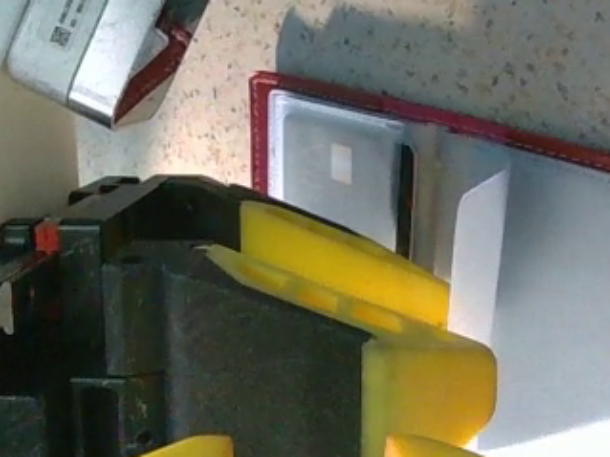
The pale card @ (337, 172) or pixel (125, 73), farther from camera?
The pale card @ (337, 172).
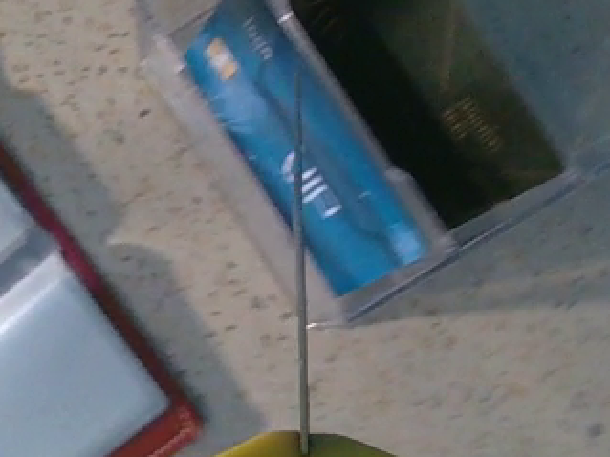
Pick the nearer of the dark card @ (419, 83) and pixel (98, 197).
The dark card @ (419, 83).
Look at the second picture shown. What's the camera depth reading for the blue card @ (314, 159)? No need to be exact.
~201 mm.
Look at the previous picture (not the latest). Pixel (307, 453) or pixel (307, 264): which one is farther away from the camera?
Pixel (307, 264).
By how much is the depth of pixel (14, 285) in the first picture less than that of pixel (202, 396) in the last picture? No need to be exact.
117 mm.
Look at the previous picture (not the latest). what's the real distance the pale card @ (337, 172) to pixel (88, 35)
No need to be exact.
~104 mm.
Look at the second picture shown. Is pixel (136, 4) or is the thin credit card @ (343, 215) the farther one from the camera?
Pixel (136, 4).
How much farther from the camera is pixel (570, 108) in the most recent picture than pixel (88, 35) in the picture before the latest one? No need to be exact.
91 mm.
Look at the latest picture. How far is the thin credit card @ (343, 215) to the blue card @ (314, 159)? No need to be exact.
~17 mm.
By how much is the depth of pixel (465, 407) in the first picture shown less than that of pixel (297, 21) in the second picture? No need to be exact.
64 mm.
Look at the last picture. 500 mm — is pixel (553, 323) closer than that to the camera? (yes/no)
Yes.
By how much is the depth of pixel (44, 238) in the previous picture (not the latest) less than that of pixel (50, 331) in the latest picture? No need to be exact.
96 mm.
